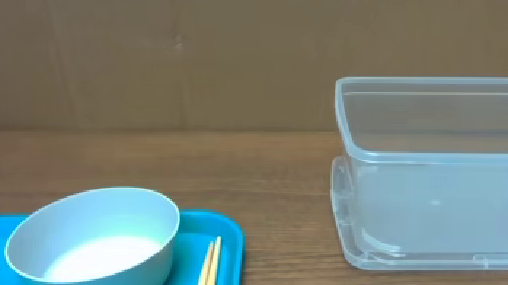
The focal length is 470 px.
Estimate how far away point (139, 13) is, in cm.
57.2
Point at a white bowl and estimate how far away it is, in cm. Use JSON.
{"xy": [89, 247], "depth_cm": 39.5}
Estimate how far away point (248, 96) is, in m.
0.62
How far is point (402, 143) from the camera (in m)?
0.52
